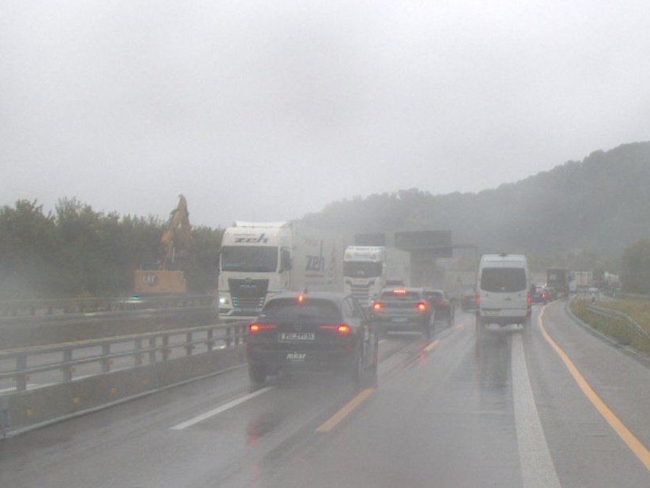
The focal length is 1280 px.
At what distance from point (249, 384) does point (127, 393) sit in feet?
8.08

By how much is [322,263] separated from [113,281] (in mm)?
4499

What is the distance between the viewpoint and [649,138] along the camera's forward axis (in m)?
20.2

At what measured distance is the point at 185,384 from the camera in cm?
1888

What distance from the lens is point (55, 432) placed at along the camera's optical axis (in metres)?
14.8

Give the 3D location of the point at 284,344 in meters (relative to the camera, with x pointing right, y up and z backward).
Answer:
(-0.59, -1.43, -19.39)

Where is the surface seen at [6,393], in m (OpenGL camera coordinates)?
(-3.69, -1.68, -15.66)

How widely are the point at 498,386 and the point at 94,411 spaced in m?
28.6

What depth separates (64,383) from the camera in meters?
15.9

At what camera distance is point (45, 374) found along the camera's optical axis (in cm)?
1536

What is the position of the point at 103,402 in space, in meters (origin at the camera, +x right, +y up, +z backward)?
(-2.89, -1.99, -17.44)

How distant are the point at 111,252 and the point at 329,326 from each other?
3.31 metres

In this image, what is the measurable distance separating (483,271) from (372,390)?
25.1 meters

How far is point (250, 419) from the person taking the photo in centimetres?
1934

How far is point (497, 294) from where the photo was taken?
1722 inches

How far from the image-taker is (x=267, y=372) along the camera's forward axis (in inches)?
768

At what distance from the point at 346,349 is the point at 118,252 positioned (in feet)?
12.6

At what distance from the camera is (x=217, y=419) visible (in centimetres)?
1569
